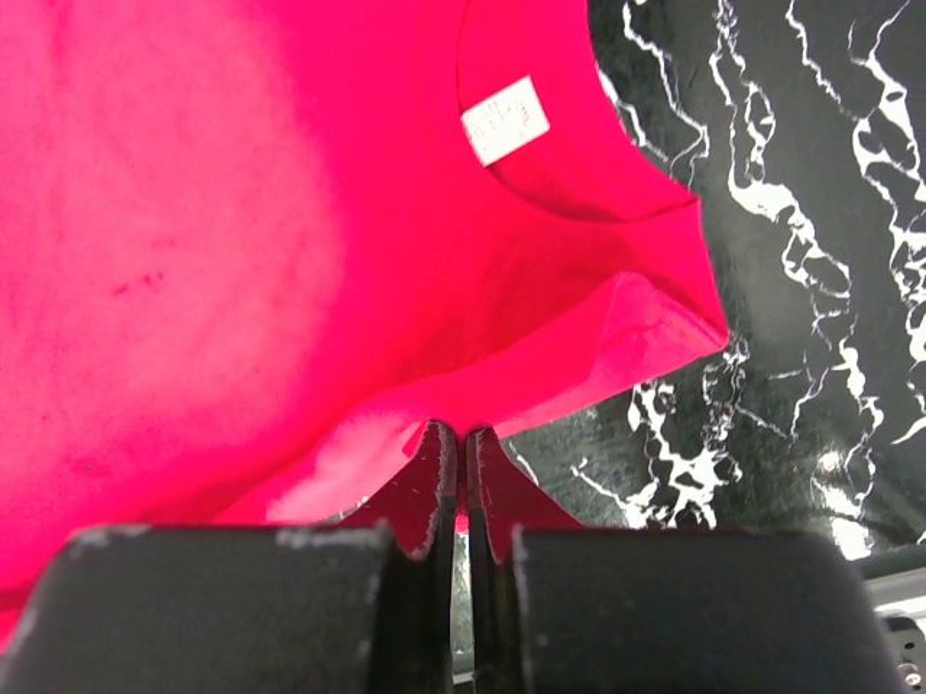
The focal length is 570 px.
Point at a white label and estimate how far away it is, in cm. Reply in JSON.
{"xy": [510, 119], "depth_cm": 25.4}
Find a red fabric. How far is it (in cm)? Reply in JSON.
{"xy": [268, 266], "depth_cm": 28.8}
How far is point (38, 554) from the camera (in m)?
0.373
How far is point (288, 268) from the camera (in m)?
0.288
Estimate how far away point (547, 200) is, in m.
0.267
